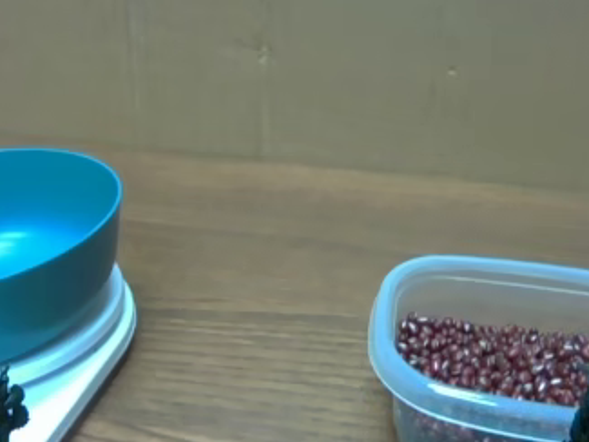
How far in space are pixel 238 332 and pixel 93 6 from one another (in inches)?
16.23

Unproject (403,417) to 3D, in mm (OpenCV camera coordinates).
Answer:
(51, 92, 282)

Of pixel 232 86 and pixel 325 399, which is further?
pixel 232 86

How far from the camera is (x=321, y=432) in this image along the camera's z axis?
0.322m

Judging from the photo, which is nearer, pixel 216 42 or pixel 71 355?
pixel 71 355

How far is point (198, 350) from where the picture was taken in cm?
37.7

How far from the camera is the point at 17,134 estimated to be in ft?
2.290

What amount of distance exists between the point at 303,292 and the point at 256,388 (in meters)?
0.098

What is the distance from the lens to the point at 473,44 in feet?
1.795

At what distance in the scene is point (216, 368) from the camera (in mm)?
362

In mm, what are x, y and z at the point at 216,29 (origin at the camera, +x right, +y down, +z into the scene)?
(-80, -197, 594)

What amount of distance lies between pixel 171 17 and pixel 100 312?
369 millimetres

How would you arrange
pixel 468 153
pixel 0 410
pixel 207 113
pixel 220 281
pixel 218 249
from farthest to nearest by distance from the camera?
pixel 207 113, pixel 468 153, pixel 218 249, pixel 220 281, pixel 0 410

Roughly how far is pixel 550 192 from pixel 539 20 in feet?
0.555

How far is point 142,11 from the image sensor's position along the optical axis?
1.975 feet

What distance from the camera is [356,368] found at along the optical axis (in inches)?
14.31

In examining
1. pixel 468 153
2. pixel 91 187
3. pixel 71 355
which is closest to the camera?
pixel 71 355

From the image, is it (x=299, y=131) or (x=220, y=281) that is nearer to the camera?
(x=220, y=281)

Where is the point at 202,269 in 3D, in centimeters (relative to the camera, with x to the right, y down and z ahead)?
(-7.2, 3.7, 45.9)

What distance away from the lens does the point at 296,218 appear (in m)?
0.532

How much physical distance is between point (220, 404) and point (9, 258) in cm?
17.4

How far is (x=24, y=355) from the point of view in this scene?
1.011 ft

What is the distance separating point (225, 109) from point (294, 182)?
0.374ft
